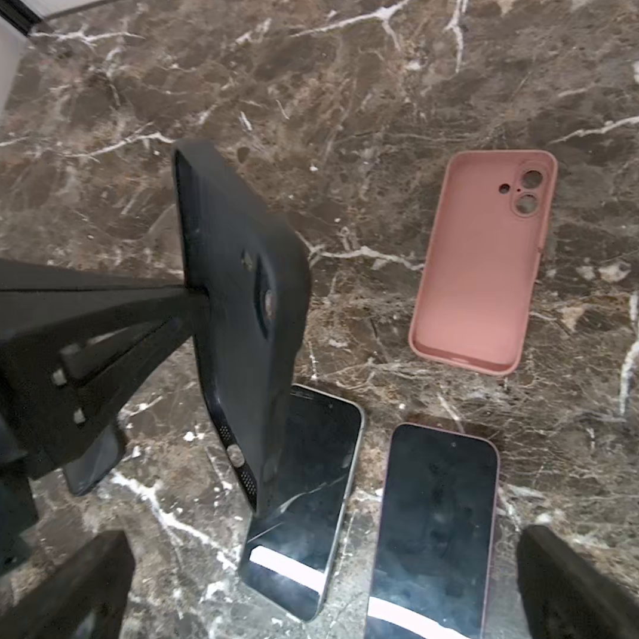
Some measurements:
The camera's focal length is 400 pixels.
To the gripper's fingertips, which is closer: the pink-edged phone at [433, 549] or the pink case at [479, 263]?
(A) the pink-edged phone
(B) the pink case
-> A
On the image's horizontal axis, does the silver-edged phone at [309, 462] fall left or right of the pink-edged phone at [433, 549]?
(A) right
(B) left
-> B
Does 30 cm of forward motion overshoot the silver-edged phone at [309, 462], in terms of where the gripper's fingertips end up?
(A) No
(B) Yes
-> B
